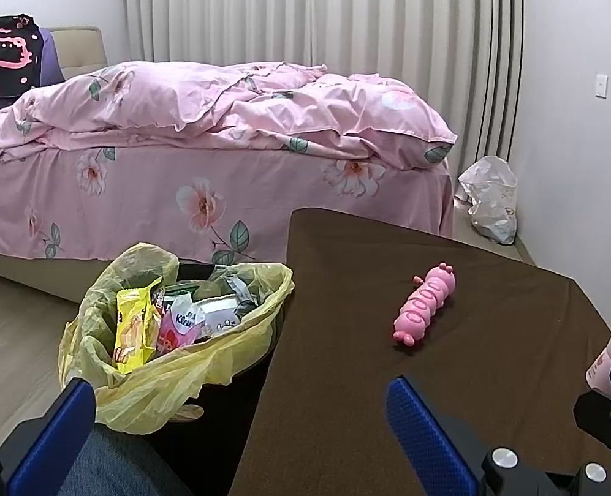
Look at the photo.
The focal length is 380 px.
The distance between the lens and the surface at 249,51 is 227.5 cm.
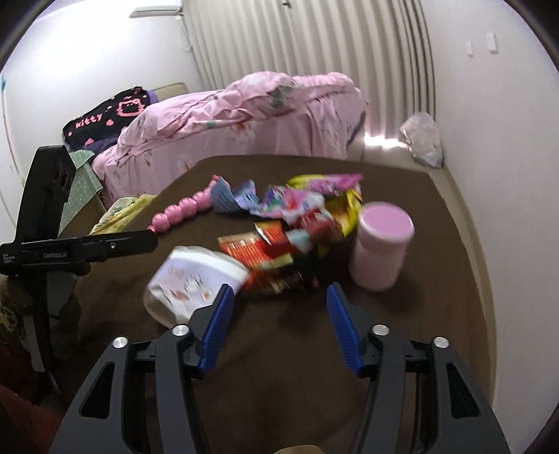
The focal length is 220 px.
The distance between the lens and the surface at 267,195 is 31.5 cm.
